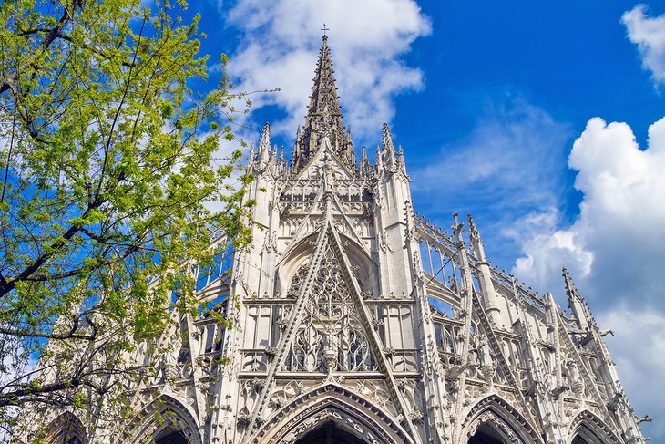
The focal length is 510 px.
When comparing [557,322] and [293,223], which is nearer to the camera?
[557,322]

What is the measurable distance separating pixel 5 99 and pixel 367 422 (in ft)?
33.1

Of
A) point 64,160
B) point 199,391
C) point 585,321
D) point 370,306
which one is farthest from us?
point 585,321

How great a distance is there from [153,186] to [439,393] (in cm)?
835

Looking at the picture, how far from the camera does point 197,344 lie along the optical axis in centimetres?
1404

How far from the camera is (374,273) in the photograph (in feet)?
64.1

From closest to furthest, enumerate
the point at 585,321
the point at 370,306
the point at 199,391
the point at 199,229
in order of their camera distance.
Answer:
the point at 199,229 < the point at 199,391 < the point at 370,306 < the point at 585,321

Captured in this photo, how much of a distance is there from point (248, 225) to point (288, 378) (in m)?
6.63

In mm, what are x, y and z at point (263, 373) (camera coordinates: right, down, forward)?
(-1751, 3850, 13070)

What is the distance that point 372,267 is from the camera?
65.0 feet

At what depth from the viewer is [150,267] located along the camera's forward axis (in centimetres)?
864

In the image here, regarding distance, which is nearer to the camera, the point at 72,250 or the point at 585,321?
the point at 72,250

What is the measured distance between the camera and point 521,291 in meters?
19.9

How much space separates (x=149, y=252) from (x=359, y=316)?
7.13m

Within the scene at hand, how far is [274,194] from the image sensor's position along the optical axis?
21125 millimetres

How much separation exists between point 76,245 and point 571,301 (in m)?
18.5

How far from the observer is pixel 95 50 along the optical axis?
8.80 meters

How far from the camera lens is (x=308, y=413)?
41.0 feet

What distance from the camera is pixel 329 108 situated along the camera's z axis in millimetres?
35875

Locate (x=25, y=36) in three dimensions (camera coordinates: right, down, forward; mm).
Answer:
(-5175, -3128, 8641)

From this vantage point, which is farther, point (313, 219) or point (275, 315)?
point (313, 219)

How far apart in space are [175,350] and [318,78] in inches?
1184

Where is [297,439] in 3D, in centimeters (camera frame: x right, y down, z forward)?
(-84, 522, 1230)
